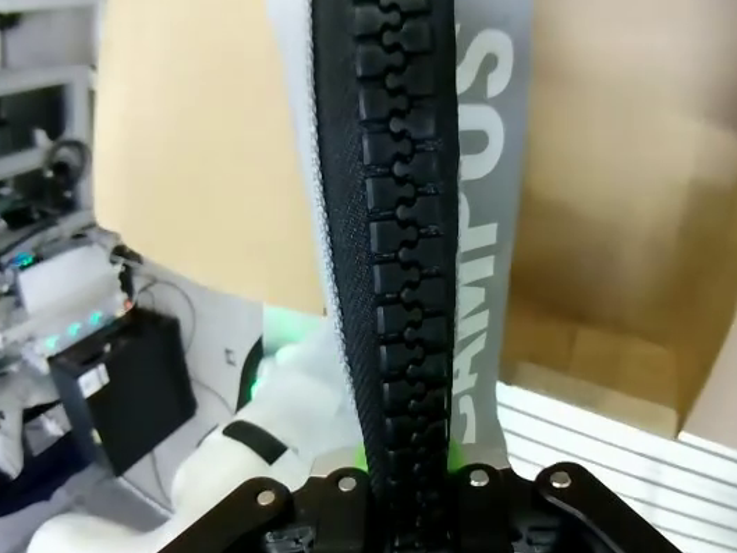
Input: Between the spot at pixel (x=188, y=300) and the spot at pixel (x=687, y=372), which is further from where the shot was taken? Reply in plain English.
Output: The more distant is the spot at pixel (x=188, y=300).
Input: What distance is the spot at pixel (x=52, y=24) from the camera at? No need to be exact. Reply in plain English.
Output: The spot at pixel (x=52, y=24) sits about 6 ft away.
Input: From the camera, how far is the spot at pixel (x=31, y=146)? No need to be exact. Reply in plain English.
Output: 6 ft, roughly.
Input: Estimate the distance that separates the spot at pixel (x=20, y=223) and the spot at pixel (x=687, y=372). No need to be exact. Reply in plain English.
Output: I get 7 ft.
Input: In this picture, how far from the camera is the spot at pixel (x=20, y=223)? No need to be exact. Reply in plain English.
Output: Looks like 5 ft.
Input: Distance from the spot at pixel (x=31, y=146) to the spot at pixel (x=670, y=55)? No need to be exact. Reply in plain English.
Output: It's about 7 ft.
